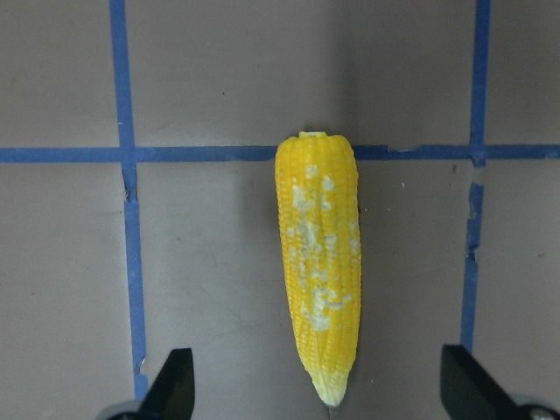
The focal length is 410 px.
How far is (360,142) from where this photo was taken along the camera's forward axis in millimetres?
276

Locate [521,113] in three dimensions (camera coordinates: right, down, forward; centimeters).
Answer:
(16.3, -6.7, 27.6)

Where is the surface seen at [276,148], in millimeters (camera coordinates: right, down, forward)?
(-4, -43, 275)

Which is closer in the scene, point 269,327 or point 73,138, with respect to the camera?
point 73,138

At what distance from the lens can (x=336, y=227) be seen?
0.781 feet

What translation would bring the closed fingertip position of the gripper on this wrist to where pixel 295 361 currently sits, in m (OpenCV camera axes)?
(-0.003, 0.054, 0.142)

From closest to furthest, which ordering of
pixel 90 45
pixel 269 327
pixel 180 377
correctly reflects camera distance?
pixel 180 377
pixel 90 45
pixel 269 327

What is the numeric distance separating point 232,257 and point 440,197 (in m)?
0.152

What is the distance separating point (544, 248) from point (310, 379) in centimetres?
19.6

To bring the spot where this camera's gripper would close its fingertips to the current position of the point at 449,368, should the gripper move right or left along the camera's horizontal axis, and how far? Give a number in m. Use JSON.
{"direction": "right", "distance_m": 0.044}

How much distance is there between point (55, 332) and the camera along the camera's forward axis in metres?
0.293

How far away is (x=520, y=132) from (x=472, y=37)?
7.3 cm

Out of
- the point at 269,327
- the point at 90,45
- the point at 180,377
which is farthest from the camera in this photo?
the point at 269,327

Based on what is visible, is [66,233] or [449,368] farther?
[66,233]

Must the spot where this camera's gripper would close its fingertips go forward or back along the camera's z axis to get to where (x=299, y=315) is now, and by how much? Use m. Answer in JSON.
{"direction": "forward", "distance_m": 0.096}

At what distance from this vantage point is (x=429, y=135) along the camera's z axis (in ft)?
0.906

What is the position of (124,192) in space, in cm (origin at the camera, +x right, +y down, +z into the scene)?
(-10.8, -1.3, 27.7)

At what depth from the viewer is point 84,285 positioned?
0.288 meters

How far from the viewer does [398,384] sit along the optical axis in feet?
1.007

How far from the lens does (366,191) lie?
0.924 ft

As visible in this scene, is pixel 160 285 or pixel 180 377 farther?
pixel 160 285

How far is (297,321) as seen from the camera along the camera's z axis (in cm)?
25.9

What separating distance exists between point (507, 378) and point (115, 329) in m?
0.296

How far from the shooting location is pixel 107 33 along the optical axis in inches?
10.25

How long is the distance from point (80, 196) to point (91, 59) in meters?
0.091

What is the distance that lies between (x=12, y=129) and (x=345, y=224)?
226 millimetres

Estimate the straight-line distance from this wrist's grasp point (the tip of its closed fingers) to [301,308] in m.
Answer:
0.093
